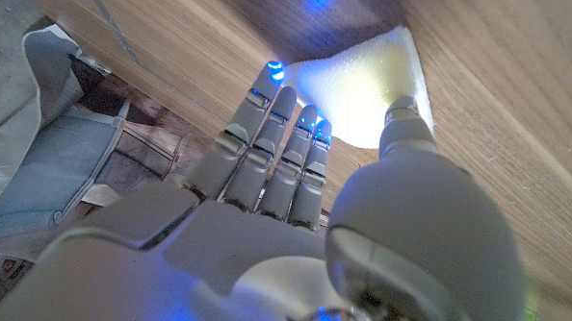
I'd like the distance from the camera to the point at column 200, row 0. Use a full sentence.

In camera coordinates, the point at column 200, row 0 has a depth of 16.8cm.

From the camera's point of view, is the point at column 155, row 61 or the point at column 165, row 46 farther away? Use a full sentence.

Of the point at column 165, row 46 and the point at column 155, row 61, the camera is farther from the point at column 155, row 61.

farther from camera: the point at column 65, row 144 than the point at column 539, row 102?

yes

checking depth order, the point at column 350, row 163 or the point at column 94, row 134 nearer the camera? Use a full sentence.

Of the point at column 350, row 163 and the point at column 94, row 134, the camera is closer to the point at column 350, row 163.

